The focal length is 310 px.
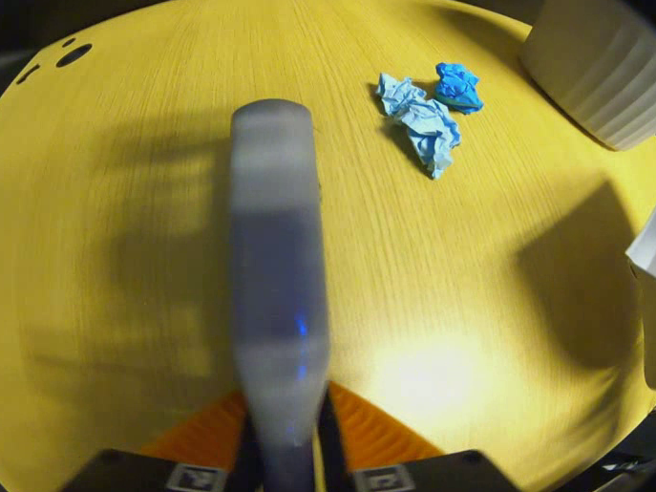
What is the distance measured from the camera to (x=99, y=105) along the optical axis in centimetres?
16.6

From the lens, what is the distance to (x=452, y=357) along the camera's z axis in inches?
5.99

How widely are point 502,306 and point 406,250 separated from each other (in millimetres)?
76

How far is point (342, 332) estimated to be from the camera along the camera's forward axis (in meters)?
0.149

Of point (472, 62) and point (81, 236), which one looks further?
point (472, 62)

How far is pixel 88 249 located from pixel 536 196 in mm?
305

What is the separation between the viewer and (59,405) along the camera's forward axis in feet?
0.366

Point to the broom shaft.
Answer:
[275,261]

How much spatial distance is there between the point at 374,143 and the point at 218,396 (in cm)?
18.7

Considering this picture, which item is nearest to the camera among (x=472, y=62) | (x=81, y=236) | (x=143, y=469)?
(x=143, y=469)

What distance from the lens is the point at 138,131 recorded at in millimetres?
162

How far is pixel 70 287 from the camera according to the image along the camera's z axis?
0.133 meters

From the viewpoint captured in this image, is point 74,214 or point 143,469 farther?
point 74,214

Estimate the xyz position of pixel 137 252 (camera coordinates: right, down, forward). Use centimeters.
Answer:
(-10.4, 0.3, 14.5)

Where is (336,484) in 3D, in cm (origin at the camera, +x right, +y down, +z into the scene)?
(0.6, 8.6, 6.9)

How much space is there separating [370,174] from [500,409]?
7.41 inches

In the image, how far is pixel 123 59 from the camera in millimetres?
180

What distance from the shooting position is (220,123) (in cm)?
17.0

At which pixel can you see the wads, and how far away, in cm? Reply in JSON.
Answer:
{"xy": [423, 117], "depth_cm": 17.5}
